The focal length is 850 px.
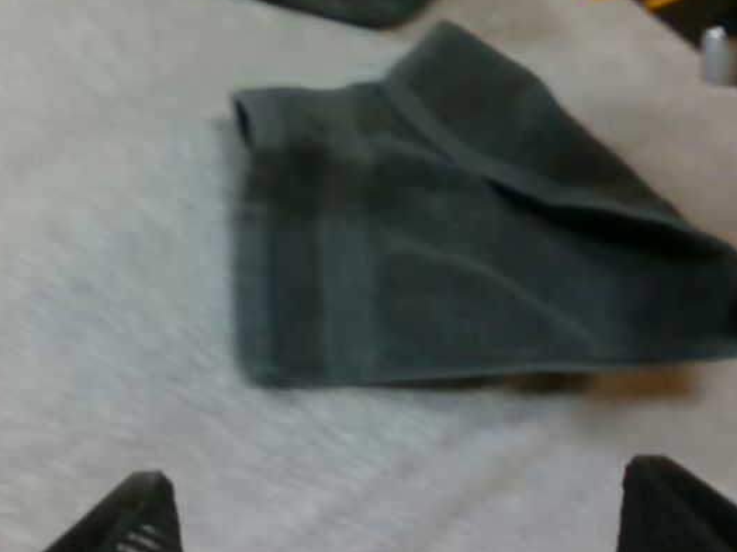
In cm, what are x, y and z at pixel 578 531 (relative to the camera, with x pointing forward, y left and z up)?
(41.0, -10.1, -12.3)

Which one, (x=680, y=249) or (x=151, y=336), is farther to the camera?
(x=680, y=249)

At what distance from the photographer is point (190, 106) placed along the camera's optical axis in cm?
51.1

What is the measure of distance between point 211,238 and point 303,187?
0.059 metres

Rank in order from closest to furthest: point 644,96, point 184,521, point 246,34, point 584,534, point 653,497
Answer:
1. point 653,497
2. point 184,521
3. point 584,534
4. point 246,34
5. point 644,96

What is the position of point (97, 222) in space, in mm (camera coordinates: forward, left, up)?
(445, 140, 27)

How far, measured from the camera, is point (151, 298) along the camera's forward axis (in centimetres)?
42.6

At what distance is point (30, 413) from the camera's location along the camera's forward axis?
0.375 m

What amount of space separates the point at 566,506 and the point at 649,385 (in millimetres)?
98

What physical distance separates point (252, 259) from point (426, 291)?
94 millimetres

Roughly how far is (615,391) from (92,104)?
0.333m

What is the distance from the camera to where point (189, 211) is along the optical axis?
0.464m

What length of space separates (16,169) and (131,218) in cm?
6.4

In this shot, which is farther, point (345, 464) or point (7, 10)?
point (7, 10)

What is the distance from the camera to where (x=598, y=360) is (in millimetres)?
454

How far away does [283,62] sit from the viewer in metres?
0.555

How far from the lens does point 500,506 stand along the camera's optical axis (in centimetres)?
40.7

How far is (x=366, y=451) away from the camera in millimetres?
406

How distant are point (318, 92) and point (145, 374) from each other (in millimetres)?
219

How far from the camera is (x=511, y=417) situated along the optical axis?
17.24 inches

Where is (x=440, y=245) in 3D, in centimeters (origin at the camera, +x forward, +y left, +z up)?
(47.7, -4.0, 1.7)

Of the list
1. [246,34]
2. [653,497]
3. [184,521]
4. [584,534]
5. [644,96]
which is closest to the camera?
[653,497]

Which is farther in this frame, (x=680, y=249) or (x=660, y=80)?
(x=660, y=80)
